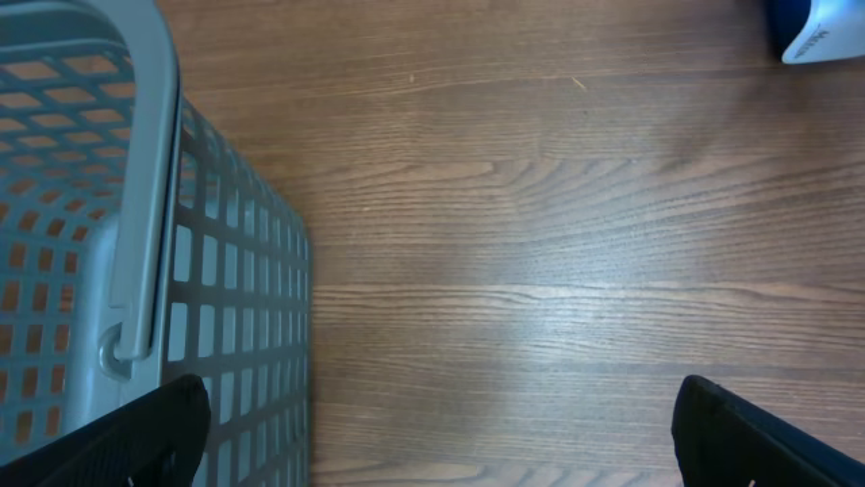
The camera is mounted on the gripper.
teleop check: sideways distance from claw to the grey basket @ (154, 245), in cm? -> Left by 10.0 cm.
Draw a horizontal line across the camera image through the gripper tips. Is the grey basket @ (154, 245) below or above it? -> Above.
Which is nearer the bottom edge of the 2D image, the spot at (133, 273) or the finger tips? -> The finger tips.
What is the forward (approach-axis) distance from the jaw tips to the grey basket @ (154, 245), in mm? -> Approximately 70 mm.
